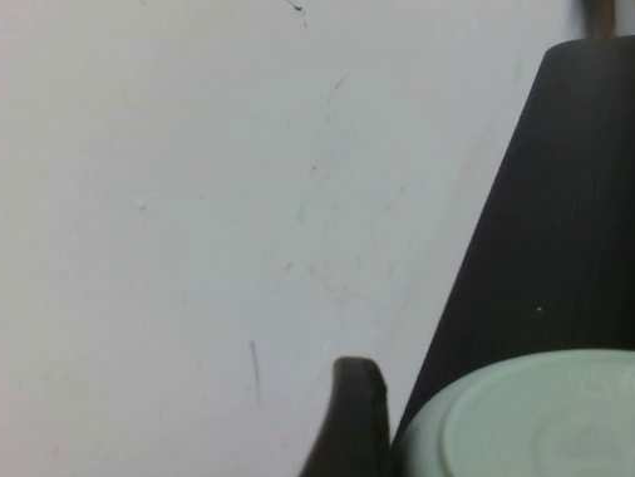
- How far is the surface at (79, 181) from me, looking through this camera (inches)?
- 8 in
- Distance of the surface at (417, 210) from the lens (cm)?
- 43 cm
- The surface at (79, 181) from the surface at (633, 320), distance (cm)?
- 36 cm
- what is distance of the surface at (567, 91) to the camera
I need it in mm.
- 646 mm
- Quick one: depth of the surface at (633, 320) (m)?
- 0.46 m
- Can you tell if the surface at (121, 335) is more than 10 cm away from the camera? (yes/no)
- yes
